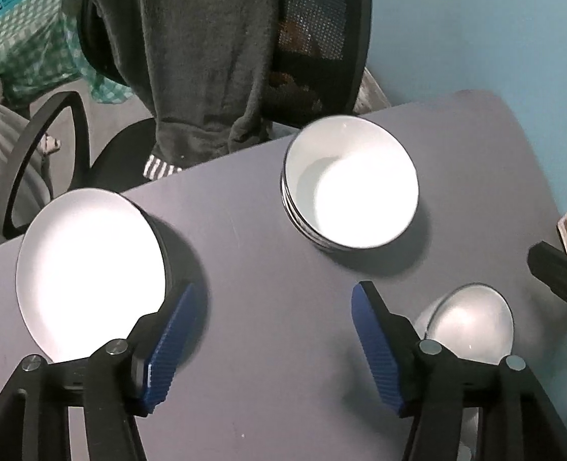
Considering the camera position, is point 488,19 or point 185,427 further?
point 488,19

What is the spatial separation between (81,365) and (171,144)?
0.503 m

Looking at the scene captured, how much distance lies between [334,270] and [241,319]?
96mm

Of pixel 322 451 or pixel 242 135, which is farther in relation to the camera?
pixel 242 135

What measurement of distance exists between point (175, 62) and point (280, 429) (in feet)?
1.556

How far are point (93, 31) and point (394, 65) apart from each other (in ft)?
1.882

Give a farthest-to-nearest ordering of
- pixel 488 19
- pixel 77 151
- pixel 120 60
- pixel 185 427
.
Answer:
pixel 77 151
pixel 120 60
pixel 488 19
pixel 185 427

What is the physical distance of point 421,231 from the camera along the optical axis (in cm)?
30.0

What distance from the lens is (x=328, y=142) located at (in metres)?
0.263

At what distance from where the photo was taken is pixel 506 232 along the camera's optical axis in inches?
11.98

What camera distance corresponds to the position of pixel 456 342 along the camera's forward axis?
0.265 m

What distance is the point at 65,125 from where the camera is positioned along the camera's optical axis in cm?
101.4

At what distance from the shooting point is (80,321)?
24.8 centimetres

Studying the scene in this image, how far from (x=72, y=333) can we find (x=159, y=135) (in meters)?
0.388

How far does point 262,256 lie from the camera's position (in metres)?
0.287

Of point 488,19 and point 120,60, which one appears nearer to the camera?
point 488,19

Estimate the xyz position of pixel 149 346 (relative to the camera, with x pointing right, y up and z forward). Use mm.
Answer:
(-37, -33, 77)

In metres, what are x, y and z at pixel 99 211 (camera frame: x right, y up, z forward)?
(-0.171, 0.015, 0.255)

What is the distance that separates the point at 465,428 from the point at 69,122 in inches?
58.80

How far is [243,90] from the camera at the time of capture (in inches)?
16.37

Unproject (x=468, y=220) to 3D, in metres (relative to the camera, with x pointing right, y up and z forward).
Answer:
(0.207, 0.007, 0.305)

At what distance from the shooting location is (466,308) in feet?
0.856

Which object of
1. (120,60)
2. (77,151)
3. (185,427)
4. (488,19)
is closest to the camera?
(185,427)
